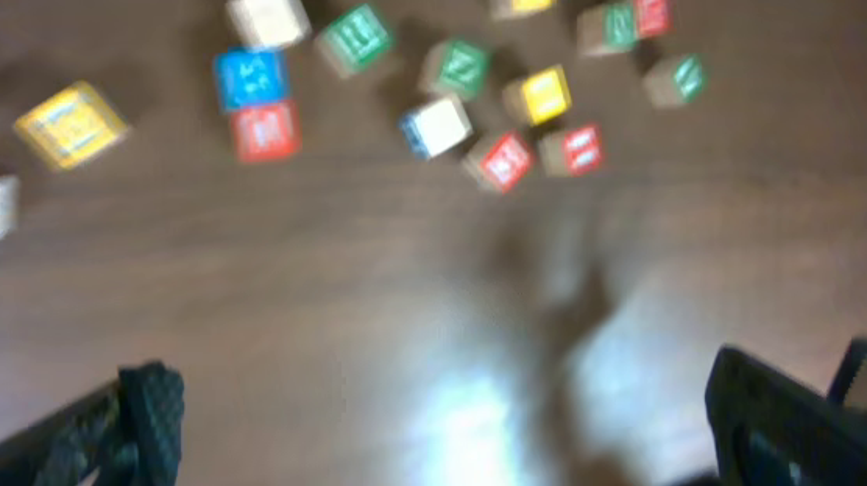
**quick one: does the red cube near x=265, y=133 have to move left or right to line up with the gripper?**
right

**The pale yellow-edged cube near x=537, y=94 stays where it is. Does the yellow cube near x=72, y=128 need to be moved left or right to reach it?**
right

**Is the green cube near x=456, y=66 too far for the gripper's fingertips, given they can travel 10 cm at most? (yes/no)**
Yes.

